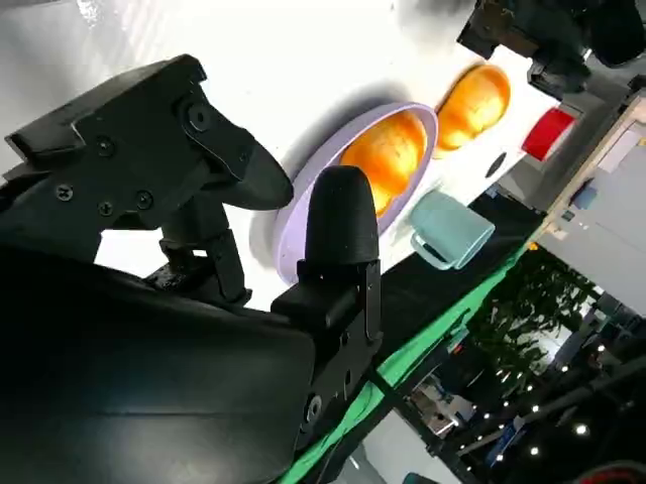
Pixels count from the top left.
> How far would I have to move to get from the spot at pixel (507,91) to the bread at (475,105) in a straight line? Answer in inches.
1.6 inches
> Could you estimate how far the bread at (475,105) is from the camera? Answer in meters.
0.377 meters
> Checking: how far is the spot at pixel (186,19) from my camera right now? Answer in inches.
6.6 inches
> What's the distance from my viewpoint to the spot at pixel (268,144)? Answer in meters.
0.255 meters
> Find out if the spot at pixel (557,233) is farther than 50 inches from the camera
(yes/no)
yes
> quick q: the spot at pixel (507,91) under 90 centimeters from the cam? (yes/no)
yes
